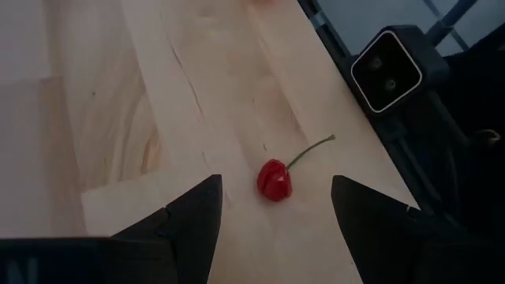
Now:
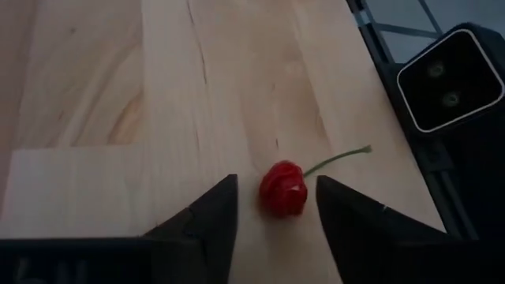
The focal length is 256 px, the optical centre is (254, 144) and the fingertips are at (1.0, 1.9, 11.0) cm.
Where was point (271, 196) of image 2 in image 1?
[265, 187]
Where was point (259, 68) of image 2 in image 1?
[239, 88]
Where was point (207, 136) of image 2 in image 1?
[210, 152]
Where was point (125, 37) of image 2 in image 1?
[133, 88]
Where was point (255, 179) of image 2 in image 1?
[252, 177]
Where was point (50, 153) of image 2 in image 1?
[105, 190]
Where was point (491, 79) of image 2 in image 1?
[412, 67]
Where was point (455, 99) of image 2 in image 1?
[394, 83]
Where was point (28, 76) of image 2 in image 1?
[73, 136]
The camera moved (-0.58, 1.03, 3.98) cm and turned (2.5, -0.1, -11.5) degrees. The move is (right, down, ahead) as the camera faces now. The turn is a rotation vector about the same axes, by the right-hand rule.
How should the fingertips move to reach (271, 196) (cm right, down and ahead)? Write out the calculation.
In image 1: (265, 187)
Lens distortion: small
Without the rotation = (265, 187) rotated by (-2.5, 0.1, 11.5) degrees = (256, 200)
Shift in x = 256 − 271 = -15 px
Pixels from centre = 256 − 254 = 2 px
Depth = (focal length × move right − pixels from centre × move ahead) ÷ shift = (256 × (-0.58) − 2 × 3.98) ÷ (-15) = (-148.48 − 7.96) ÷ (-15) = -156.44 ÷ (-15) = 10.4 cm
Right of the camera = (x − centre x) × depth ÷ focal length = (271 − 254) × 10.4 ÷ 256 = 0.7 cm
Down from the camera = (y − centre y) × depth ÷ focal length = (196 − 144) × 10.4 ÷ 256 = 2.1 cm
From the fingertips = (right, down, depth) − fingertips = (0.7, 2.1, 10.4) − (1.0, 1.9, 11.0) = (-0.3, 0.2, -0.6) cm
Between the fingers? yes
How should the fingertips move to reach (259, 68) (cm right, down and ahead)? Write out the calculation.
In image 1: (239, 88)
Lens distortion: small
Without the rotation = (239, 88) rotated by (-2.5, 0.1, 11.5) degrees = (250, 98)
Shift in y = 98 − 68 = 30 px
Pixels from centre = 98 − 144 = -46 px
Depth = (focal length × move down − pixels from centre × move ahead) ÷ shift = (256 × 1.03 − (-46) × 3.98) ÷ 30 = (263.68 − (-183.08)) ÷ 30 = 446.76 ÷ 30 = 14.9 cm
Right of the camera = (x − centre x) × depth ÷ focal length = (259 − 254) × 14.9 ÷ 256 = 0.3 cm
Down from the camera = (y − centre y) × depth ÷ focal length = (68 − 144) × 14.9 ÷ 256 = -4.4 cm
From the fingertips = (right, down, depth) − fingertips = (0.3, -4.4, 14.9) − (1.0, 1.9, 11.0) = (-0.7, -6.3, 3.9) cm
Between the fingers? no
